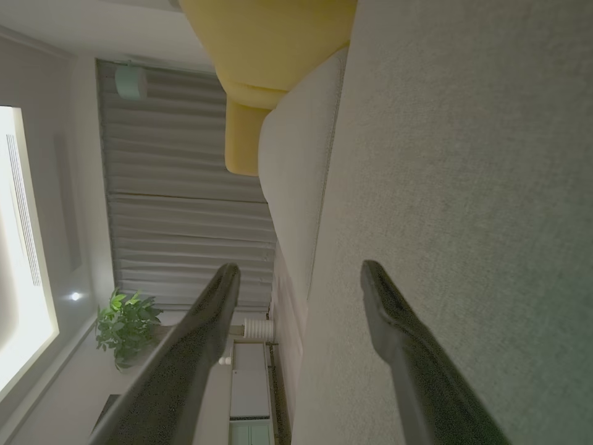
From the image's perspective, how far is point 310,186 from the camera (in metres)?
0.635

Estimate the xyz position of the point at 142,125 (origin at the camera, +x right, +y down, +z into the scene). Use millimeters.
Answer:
(-1711, -1070, 3451)

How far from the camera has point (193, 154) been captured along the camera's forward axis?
362.2 centimetres

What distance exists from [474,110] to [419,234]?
7.0 centimetres

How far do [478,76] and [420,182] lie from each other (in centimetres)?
6.1

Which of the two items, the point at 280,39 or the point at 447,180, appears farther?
the point at 280,39

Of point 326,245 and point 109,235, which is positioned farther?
point 109,235

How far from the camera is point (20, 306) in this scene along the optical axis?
237.1 centimetres

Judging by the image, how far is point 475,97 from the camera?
15.2 centimetres

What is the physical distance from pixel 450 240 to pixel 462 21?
4.61 inches

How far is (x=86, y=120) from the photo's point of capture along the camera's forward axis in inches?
127.55

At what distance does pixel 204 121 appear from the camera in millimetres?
3550

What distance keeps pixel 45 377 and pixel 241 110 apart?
3.043 meters

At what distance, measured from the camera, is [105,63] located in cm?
324.8

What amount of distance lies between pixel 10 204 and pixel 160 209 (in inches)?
60.67

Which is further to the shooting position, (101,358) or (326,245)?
(101,358)

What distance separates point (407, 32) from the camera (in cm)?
22.5

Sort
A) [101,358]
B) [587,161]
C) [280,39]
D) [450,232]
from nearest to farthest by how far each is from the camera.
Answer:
[587,161], [450,232], [280,39], [101,358]

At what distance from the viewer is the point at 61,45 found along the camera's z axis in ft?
8.762

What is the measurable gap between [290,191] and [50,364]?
3.448 metres

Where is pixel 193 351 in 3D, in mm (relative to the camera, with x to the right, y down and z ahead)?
(-24, 30, 69)

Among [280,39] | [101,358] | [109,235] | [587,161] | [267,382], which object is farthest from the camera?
[109,235]

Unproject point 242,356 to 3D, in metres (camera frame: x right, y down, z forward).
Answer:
(-0.543, 1.350, 2.953)
